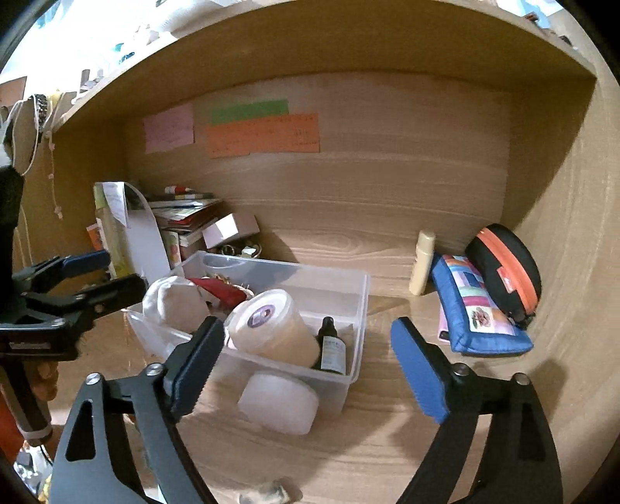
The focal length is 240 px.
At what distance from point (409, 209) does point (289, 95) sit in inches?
10.35

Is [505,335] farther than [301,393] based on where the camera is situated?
Yes

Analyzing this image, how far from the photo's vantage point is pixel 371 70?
10.34 inches

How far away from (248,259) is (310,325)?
0.124 metres

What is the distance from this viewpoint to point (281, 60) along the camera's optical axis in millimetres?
231

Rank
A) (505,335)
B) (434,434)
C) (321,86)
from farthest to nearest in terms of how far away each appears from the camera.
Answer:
(321,86), (505,335), (434,434)

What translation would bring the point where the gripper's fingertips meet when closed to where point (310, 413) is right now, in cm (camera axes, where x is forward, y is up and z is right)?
(3.2, -8.7, 0.3)

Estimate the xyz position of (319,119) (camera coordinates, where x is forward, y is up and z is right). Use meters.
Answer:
(0.323, 0.212, 0.020)

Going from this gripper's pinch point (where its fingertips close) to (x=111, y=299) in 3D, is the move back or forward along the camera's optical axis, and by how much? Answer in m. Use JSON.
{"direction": "back", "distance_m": 0.028}

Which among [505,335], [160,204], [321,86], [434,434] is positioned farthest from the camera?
[160,204]

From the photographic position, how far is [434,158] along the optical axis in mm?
303

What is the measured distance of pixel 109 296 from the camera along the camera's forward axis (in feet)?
0.331

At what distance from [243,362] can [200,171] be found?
1.222ft

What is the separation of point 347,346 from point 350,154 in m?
0.273

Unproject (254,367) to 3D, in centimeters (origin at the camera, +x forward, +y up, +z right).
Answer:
(18.0, -9.0, -4.2)

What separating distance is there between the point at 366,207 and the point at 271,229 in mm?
172

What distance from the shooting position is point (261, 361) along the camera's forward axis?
174 mm

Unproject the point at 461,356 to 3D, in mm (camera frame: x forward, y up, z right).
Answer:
(235, -124, 195)

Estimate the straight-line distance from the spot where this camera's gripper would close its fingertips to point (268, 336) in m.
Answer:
0.061

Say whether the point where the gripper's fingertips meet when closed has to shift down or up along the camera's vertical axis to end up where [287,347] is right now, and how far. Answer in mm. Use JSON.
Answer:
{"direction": "down", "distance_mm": 36}

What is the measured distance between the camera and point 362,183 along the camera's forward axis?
354 mm

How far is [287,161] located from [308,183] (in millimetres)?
51

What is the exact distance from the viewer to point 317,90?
11.80 inches

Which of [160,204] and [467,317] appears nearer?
[467,317]

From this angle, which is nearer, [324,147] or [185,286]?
[185,286]

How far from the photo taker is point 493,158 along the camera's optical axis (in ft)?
0.878

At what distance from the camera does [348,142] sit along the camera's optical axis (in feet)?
1.081
